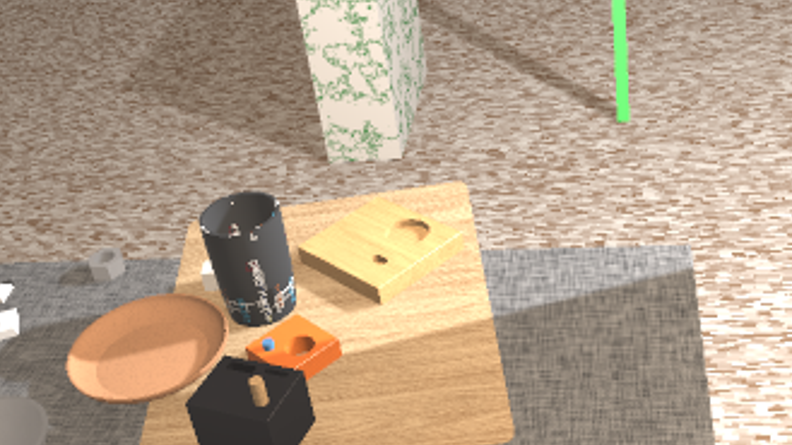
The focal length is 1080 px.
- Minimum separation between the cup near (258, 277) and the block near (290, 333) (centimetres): 2.8
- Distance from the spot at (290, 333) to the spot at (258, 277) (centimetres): 6.6
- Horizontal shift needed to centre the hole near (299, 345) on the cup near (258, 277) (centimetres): 11.5
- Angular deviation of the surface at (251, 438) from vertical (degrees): 0
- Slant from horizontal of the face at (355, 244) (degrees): 0
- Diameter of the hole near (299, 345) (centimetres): 3.1
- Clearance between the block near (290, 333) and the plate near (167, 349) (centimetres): 2.2
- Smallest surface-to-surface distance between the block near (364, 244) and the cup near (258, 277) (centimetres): 3.8
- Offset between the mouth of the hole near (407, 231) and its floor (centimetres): 0.9
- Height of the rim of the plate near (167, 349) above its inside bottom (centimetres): 1.8
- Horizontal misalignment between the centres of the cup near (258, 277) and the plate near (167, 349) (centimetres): 13.2
